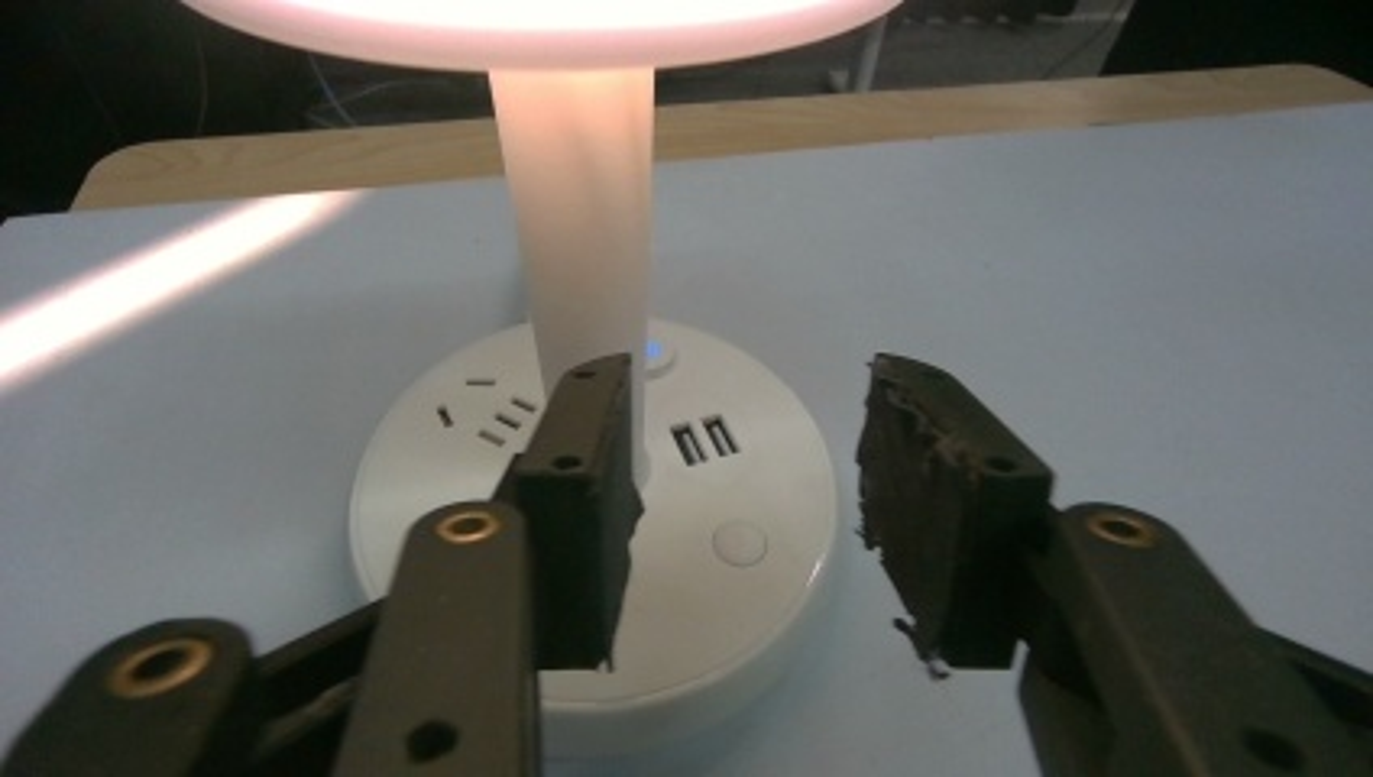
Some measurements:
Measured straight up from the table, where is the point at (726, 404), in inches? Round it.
1 inch
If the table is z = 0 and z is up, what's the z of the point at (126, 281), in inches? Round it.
0 inches
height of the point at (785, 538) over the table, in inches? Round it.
1 inch
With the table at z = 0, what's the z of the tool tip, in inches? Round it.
3 inches
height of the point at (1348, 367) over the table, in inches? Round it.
0 inches
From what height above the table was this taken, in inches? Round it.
7 inches
